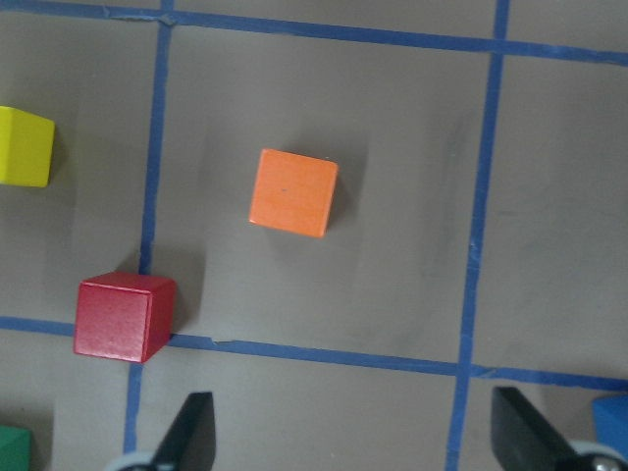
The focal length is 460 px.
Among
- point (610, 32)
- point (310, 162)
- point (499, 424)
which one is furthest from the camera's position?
point (610, 32)

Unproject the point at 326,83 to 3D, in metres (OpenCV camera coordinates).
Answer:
(0.007, -0.111, 0.334)

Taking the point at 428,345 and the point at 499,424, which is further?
the point at 428,345

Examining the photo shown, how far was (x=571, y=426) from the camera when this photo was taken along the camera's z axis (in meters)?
0.344

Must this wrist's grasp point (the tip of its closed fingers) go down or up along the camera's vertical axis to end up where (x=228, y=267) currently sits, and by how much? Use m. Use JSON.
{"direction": "up", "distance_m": 0.034}

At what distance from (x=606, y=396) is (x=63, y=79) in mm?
471

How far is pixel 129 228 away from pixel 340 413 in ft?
0.701

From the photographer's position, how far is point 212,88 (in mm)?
336

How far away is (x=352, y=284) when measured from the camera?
1.124ft

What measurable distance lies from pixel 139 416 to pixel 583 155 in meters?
0.387

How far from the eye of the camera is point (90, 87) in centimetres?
33.8

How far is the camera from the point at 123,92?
13.30 inches

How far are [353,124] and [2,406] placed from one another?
349 mm

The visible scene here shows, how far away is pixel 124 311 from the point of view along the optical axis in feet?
0.976

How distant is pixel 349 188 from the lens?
33.9cm

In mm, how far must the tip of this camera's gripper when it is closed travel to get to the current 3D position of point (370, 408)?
203

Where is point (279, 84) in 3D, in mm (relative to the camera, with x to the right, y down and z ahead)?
(-27, -111, 335)

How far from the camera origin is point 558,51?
0.329m

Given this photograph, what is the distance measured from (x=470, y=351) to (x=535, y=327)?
0.051m

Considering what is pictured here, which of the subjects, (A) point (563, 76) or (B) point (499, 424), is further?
(A) point (563, 76)

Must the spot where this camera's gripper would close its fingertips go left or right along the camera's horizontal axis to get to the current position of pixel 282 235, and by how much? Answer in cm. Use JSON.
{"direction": "left", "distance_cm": 3.7}

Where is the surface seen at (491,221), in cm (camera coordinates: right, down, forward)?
(12.9, -1.1, 33.8)

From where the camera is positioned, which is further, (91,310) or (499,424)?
(91,310)

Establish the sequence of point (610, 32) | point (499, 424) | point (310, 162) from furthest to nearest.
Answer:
point (610, 32) > point (310, 162) > point (499, 424)

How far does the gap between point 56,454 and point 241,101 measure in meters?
0.309

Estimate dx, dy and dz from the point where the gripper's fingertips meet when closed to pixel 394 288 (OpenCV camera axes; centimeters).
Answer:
(4.7, -1.8, 18.2)

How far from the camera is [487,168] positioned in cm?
33.6
